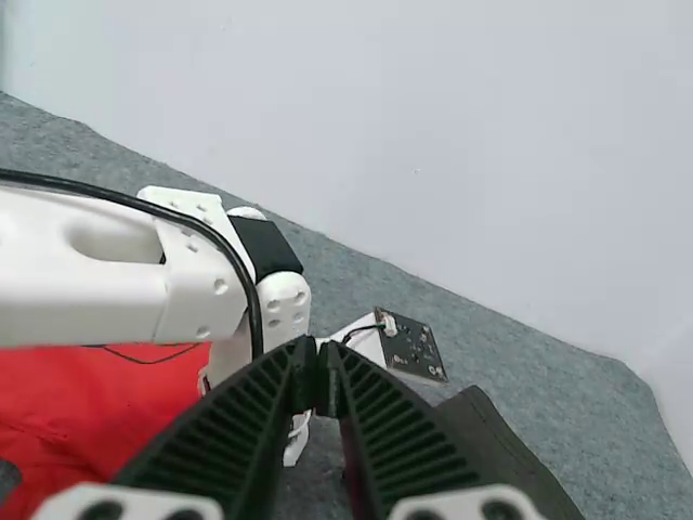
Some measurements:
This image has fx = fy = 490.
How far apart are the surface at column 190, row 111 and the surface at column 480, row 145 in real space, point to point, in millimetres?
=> 344 mm
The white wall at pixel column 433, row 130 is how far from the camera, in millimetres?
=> 563 mm
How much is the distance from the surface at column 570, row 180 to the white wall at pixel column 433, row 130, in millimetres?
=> 173 mm
